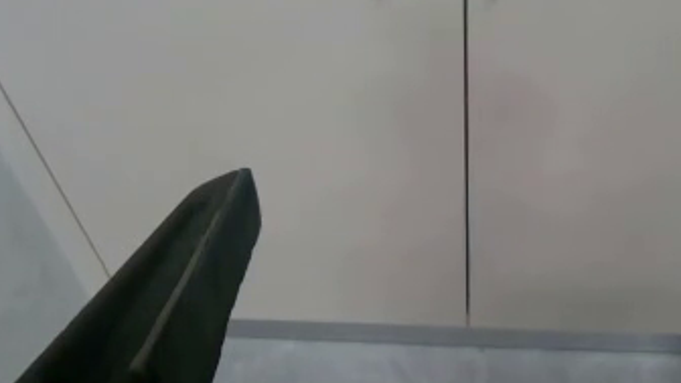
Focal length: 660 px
**Question:** Which is nearer in depth, the spot at pixel (309, 268) or the cupboard doors near (219, 51)? Answer in a sentence.
**Answer:** Comparing the spot at pixel (309, 268) and the cupboard doors near (219, 51), the smaller distance from the camera belongs to the cupboard doors near (219, 51).

**Question:** Of the two, the spot at pixel (309, 177) and the spot at pixel (527, 118), which is closest to the camera? Answer in a sentence.
**Answer:** Of the spot at pixel (309, 177) and the spot at pixel (527, 118), the one in front from the camera's view is the spot at pixel (527, 118).

**Question:** How far off is the spot at pixel (471, 114) from whoever took this picture? Answer in a sentence.
**Answer:** Measured from the camera, the spot at pixel (471, 114) is 0.522 m away.

**Question:** What depth would a depth sensor at the camera report for the spot at pixel (442, 361)? Answer in a sentence.
**Answer:** The distance between the lens and the spot at pixel (442, 361) is 0.813 m.

**Question:** Judge whether the spot at pixel (134, 51) lies more than 0.8 m away from the camera. (Y/N)
**Answer:** N

**Question:** What's the z-distance of the spot at pixel (495, 71) from the camera? Answer in a sentence.
**Answer:** The camera depth at the spot at pixel (495, 71) is 0.490 m.

